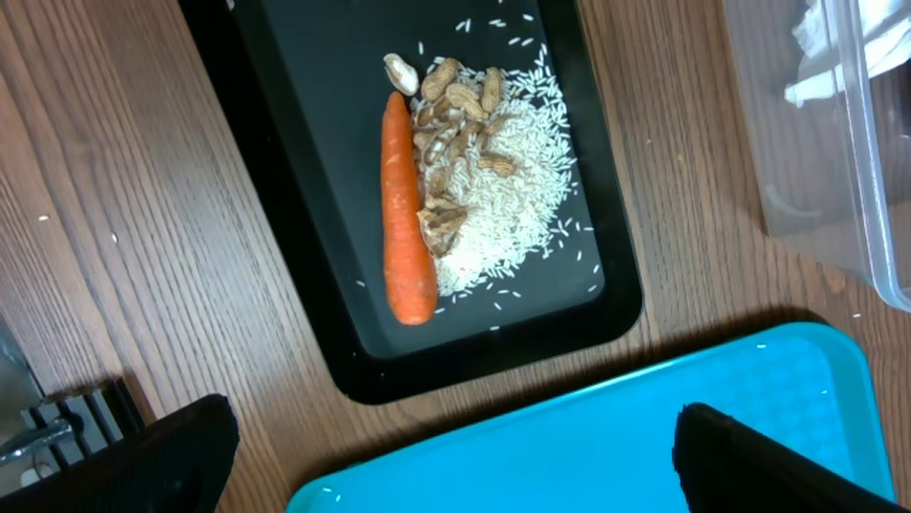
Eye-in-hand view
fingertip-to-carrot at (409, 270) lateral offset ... Left by 3 cm
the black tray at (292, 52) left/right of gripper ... Left
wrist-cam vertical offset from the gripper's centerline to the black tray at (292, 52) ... Up by 6 cm
